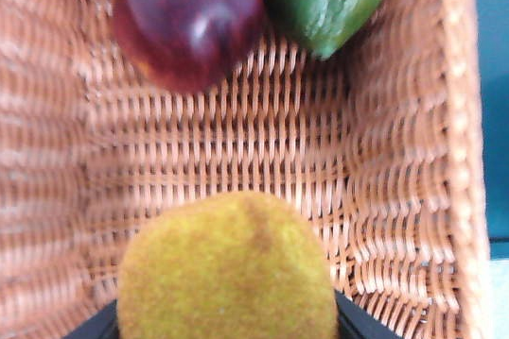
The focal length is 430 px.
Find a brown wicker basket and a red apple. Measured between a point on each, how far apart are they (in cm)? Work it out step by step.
Brown wicker basket: at (69, 151), depth ≈ 20.1 cm
Red apple: at (184, 26), depth ≈ 15.9 cm
Difference in the image plane ≈ 7.2 cm
Depth difference = 20.1 − 15.9 = 4.2 cm
Distance = √(difference in the image plane² + depth difference²) = √(7.2² + 4.2²) = 8.3 cm
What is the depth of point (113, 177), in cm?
21.0
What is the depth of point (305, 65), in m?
0.216
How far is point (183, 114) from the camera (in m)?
0.213
